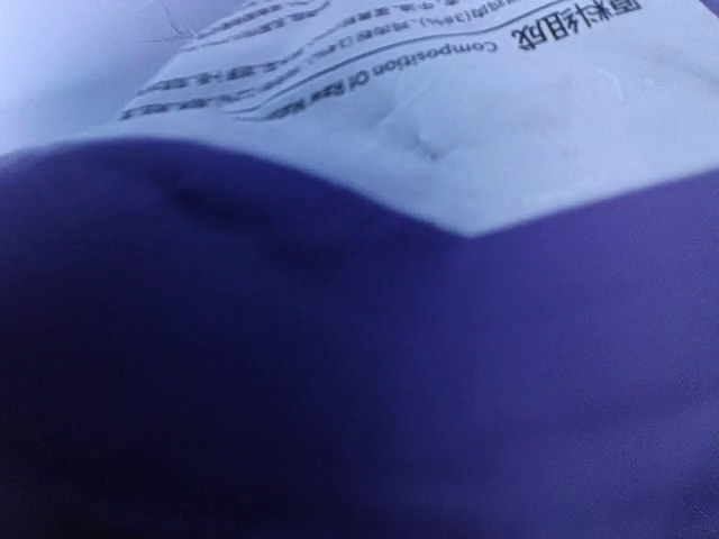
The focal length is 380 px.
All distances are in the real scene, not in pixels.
From the spot at column 57, row 127 to the spot at column 91, row 111 it is 5.5 centimetres.
The range from the camera to the spot at column 142, row 57 is 39.5 centimetres.
The spot at column 52, row 91 sits 34.8 centimetres from the camera.
